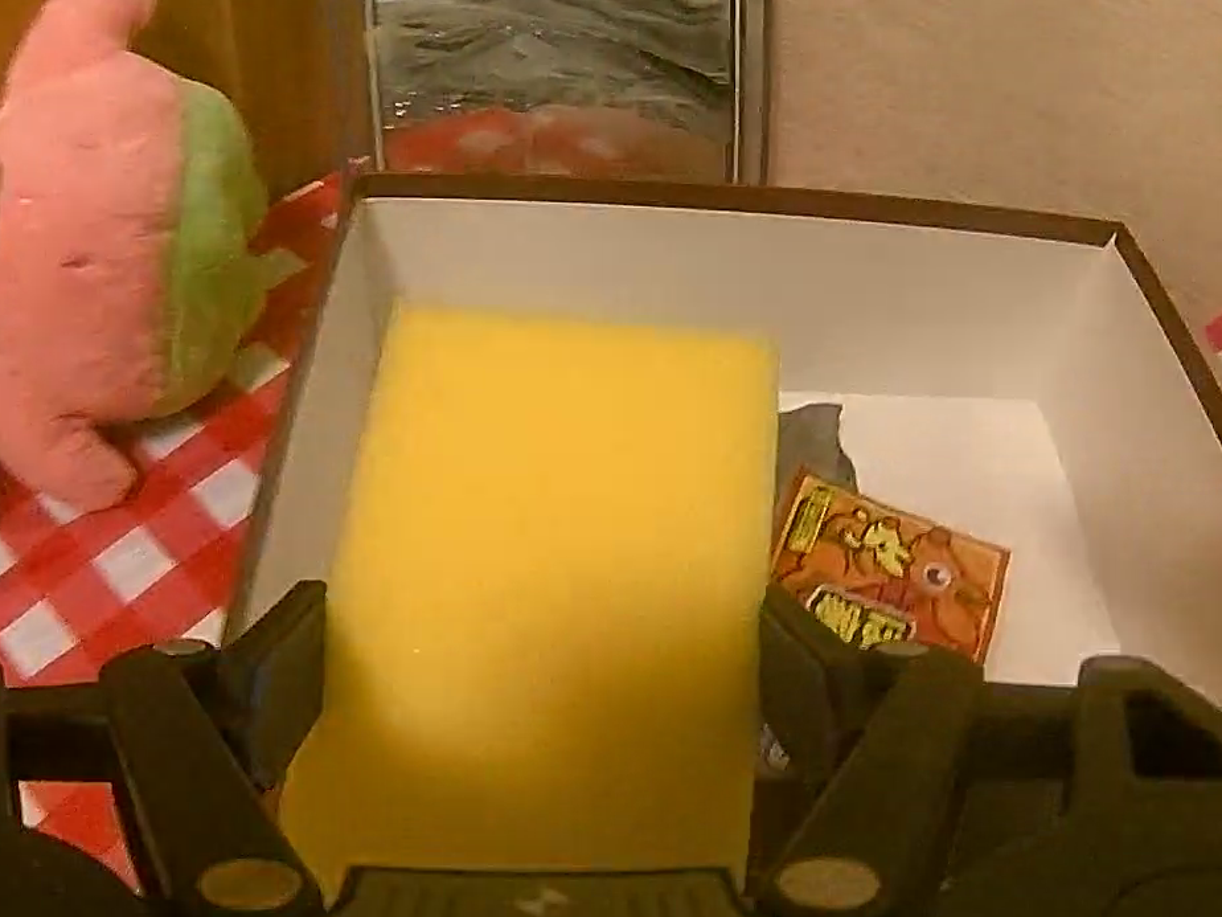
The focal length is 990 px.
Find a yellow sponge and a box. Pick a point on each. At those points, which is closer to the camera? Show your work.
Yellow sponge: at (552, 563), depth ≈ 13.6 cm
Box: at (1021, 384), depth ≈ 45.0 cm
Compare the depths: 13.6 < 45.0
Answer: yellow sponge
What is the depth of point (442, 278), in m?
0.420
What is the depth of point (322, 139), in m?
0.573
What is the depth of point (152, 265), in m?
0.368
